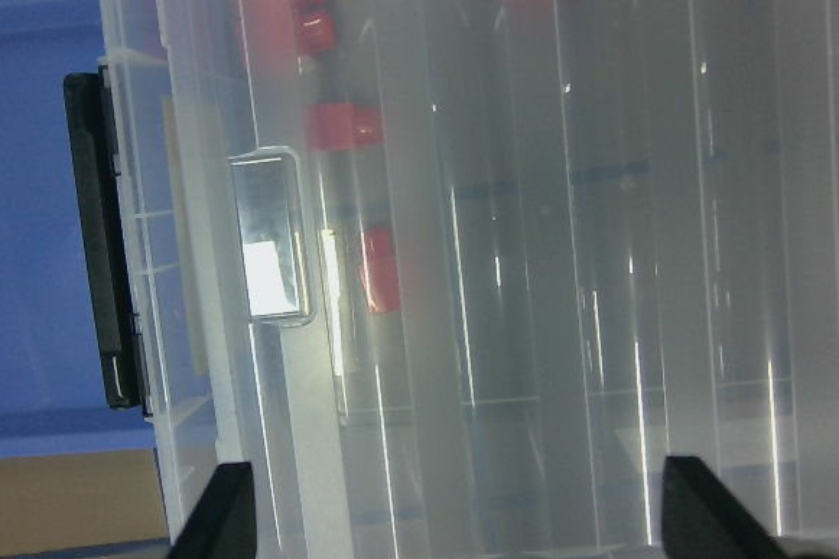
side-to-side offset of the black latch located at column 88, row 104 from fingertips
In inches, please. 7 in to the left or so.
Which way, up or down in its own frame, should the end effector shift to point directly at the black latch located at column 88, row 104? Go up.
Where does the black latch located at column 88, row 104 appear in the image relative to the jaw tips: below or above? The black latch located at column 88, row 104 appears above the jaw tips in the image.
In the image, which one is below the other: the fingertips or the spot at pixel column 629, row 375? The fingertips appear below the spot at pixel column 629, row 375 in the image.
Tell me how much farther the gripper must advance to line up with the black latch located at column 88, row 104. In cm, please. Close to 19 cm.
